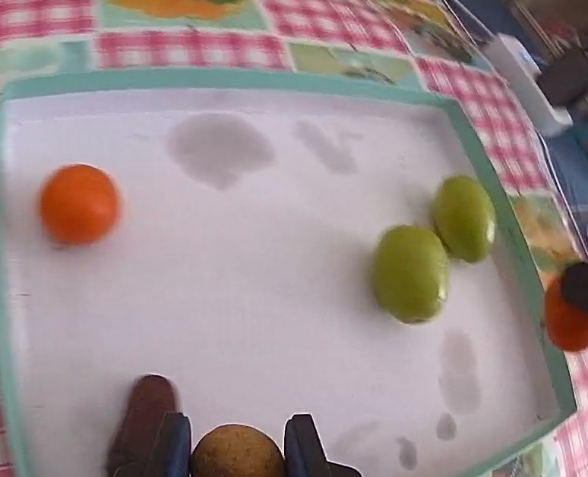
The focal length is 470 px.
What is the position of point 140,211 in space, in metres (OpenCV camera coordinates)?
(-0.072, -0.014, 0.213)

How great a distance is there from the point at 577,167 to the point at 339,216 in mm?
341

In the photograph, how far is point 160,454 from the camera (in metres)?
0.090

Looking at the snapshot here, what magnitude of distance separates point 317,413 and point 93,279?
0.389ft

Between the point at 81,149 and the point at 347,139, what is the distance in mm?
160

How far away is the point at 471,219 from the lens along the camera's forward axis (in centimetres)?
26.4

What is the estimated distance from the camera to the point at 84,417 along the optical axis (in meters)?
0.162

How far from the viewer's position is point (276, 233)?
237 millimetres

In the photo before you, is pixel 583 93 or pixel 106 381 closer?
pixel 106 381

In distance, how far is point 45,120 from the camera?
0.700ft

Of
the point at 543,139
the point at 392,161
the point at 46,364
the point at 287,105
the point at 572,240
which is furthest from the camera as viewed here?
the point at 543,139

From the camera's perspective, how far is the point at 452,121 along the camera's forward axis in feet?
1.062

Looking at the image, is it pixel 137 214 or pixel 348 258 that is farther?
pixel 348 258

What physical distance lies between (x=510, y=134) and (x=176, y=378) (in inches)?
14.04

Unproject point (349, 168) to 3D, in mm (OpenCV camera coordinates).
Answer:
(34, -43, 280)

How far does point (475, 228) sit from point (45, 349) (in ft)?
0.776

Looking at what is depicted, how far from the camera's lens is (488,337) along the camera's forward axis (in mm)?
268

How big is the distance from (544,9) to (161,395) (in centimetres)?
80.0

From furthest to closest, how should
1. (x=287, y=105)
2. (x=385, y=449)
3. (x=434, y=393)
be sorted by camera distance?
(x=287, y=105), (x=434, y=393), (x=385, y=449)

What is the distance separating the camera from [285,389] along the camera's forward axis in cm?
20.2

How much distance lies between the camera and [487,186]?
0.305 meters

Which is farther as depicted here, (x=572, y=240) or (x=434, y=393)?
(x=572, y=240)

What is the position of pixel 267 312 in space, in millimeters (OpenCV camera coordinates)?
(-12, 35, 216)
